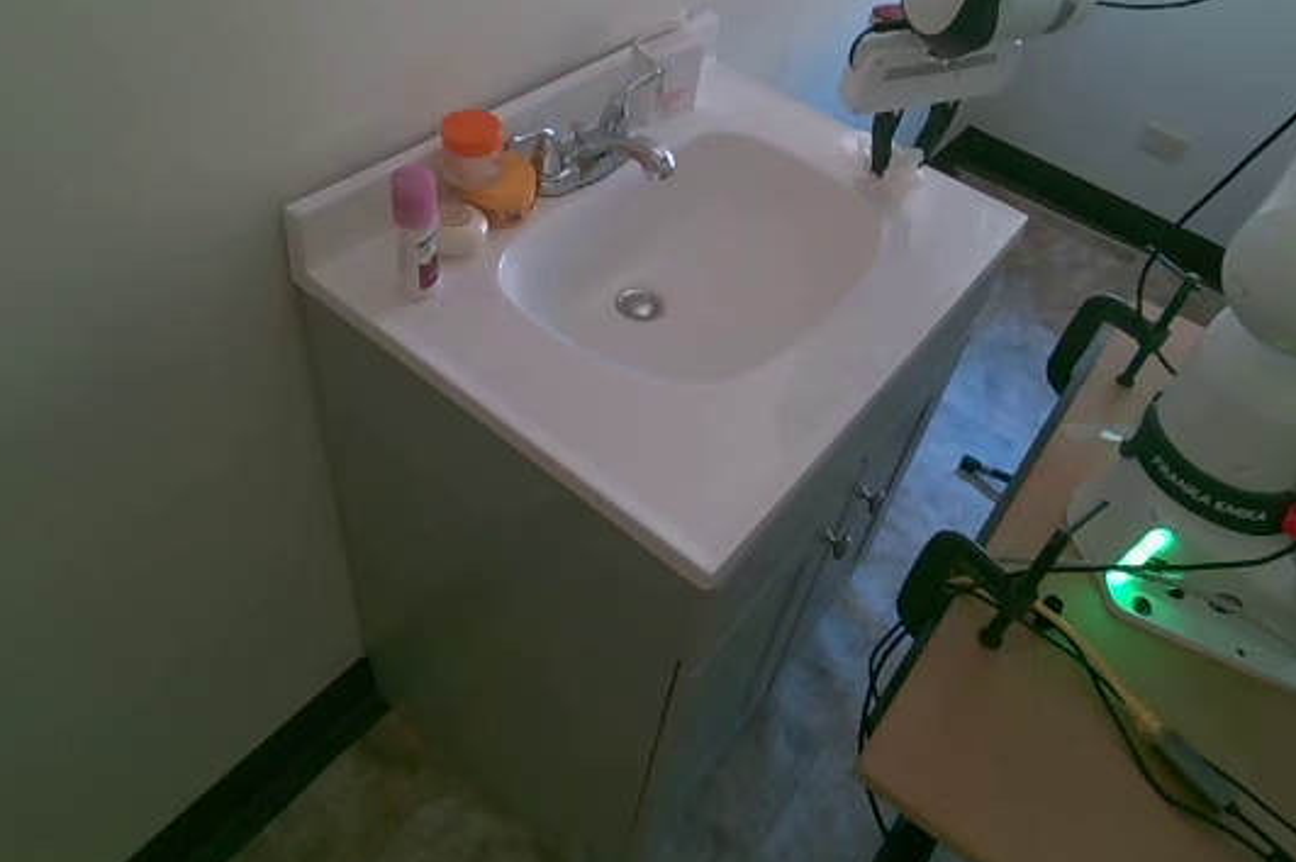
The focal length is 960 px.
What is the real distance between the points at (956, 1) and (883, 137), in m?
0.262
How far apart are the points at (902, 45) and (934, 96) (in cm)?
8.6
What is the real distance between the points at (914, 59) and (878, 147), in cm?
11.6
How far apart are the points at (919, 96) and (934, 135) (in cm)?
7.7
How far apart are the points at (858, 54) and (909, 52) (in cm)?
5.2
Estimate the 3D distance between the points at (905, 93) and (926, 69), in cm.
3.2
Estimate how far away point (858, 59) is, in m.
0.942
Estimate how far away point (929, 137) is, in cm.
106.3
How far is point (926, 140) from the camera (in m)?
1.068
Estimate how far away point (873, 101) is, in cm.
97.0
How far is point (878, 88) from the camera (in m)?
0.961
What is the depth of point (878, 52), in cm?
93.0
